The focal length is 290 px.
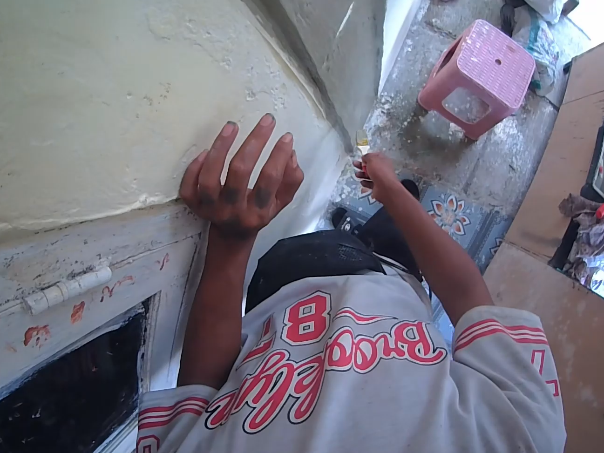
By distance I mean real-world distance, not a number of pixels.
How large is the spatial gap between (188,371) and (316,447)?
0.803 feet

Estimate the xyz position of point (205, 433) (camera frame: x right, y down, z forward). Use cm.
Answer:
(-9.4, 20.0, 21.3)

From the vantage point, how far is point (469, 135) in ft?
3.716

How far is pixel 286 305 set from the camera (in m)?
0.393

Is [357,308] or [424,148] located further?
[424,148]

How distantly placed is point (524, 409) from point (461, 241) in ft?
4.110

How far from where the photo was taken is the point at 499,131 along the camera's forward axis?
1126mm

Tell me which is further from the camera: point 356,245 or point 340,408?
point 356,245

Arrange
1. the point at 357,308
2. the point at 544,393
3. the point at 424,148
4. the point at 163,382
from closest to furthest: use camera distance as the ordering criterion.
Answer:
the point at 544,393 < the point at 357,308 < the point at 163,382 < the point at 424,148

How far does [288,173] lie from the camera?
0.881ft

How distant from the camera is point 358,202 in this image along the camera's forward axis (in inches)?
53.24

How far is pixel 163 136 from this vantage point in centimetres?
18.7

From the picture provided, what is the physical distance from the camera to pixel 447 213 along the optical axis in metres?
1.243

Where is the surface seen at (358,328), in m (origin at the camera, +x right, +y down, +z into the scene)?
(0.063, 0.113, 0.301)

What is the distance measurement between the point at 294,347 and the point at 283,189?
17.0 centimetres

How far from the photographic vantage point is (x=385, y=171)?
522 millimetres

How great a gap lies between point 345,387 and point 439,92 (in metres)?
1.149

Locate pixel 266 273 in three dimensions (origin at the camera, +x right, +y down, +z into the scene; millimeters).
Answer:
(-55, 72, 432)

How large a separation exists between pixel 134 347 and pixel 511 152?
5.204 ft

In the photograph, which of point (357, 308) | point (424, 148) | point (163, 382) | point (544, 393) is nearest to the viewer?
point (544, 393)

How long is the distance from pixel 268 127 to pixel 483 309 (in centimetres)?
33.9

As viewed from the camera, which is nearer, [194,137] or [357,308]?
[194,137]

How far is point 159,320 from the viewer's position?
0.317 metres
